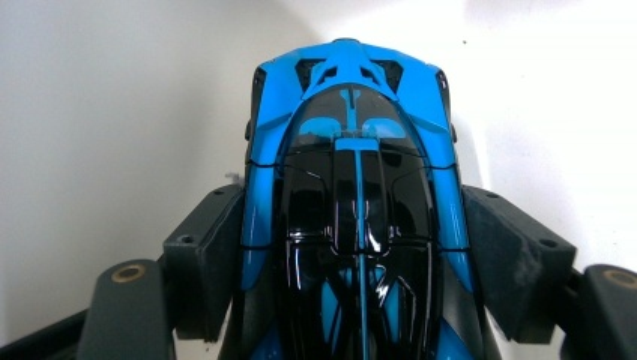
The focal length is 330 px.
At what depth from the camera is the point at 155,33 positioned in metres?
0.211

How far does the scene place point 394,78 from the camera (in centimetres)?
9.3

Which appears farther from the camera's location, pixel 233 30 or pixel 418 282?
pixel 233 30

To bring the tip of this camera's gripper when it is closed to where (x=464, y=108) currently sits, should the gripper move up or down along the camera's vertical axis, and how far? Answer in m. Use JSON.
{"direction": "up", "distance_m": 0.042}

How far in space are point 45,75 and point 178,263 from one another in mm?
259

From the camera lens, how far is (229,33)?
0.197 m

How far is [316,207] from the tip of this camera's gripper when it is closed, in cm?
4.2

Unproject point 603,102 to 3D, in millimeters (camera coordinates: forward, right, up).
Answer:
(148, 130, 35)

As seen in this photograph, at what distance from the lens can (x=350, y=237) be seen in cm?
6.7

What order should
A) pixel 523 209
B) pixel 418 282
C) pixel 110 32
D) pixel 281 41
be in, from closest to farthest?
pixel 418 282 → pixel 523 209 → pixel 281 41 → pixel 110 32

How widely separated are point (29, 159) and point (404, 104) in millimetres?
273

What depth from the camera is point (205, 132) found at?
7.81 inches

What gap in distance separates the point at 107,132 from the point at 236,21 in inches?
4.49

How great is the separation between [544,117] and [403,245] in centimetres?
13.1

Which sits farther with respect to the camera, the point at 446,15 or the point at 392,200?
the point at 446,15

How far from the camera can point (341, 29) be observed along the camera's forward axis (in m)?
0.180

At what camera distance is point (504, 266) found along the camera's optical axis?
0.067m

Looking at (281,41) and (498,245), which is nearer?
(498,245)

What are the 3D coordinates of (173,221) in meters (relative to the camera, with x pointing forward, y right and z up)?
(0.201, -0.089, -0.026)

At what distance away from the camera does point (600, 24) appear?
0.150 meters

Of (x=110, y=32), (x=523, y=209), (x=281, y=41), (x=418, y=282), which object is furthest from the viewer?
(x=110, y=32)

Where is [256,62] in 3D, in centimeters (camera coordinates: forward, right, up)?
(19.2, -3.6, 6.9)

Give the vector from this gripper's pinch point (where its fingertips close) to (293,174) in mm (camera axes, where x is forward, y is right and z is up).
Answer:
(-36, -15, 8)

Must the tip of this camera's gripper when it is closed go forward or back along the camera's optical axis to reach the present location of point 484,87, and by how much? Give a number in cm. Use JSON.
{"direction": "forward", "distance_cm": 4.9}

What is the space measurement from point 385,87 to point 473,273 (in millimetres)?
52

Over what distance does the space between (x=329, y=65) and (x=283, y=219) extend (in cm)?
4.9

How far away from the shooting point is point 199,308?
6.3 cm
